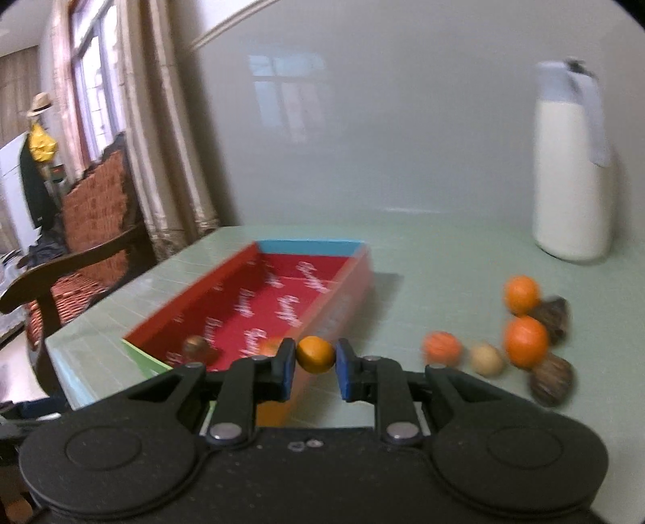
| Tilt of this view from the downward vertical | 66 deg |
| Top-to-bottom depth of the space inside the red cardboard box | 2.1 inches |
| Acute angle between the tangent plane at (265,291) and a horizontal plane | 2 deg |
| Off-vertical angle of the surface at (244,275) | 7 deg |
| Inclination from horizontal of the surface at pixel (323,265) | 86 deg |
